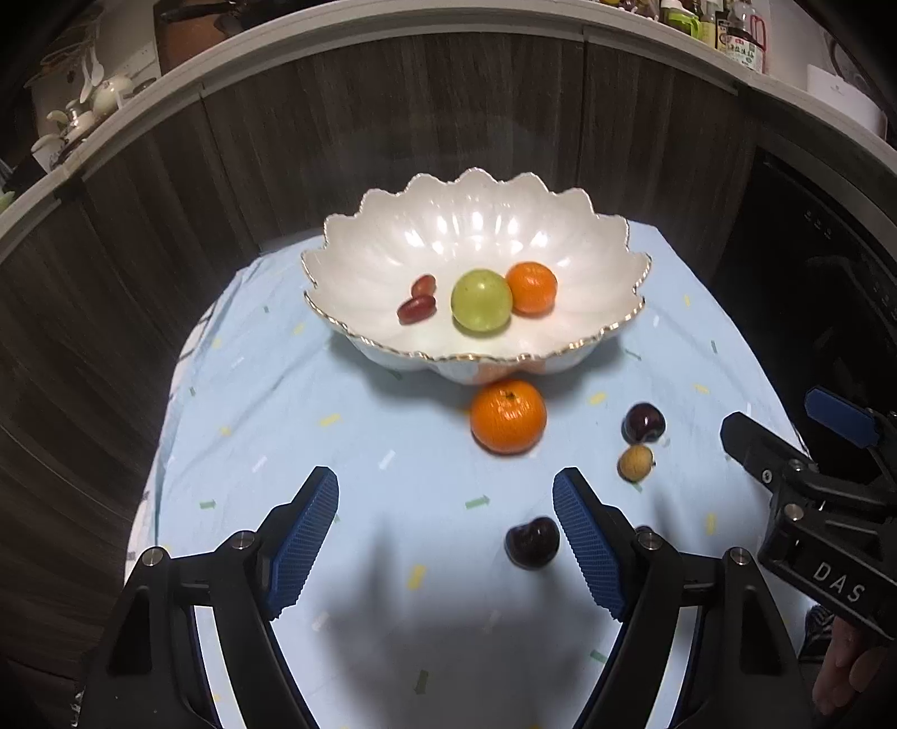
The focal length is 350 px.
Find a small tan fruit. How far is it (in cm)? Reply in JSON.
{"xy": [635, 461], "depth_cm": 18.5}
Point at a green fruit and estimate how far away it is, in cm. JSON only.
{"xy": [481, 300], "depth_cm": 24.8}
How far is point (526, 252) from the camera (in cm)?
34.1
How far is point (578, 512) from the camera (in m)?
0.092
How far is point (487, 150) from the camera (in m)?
0.457
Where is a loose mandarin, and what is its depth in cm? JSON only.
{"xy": [508, 415], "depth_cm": 19.8}
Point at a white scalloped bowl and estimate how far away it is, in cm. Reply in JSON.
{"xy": [393, 264], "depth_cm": 33.3}
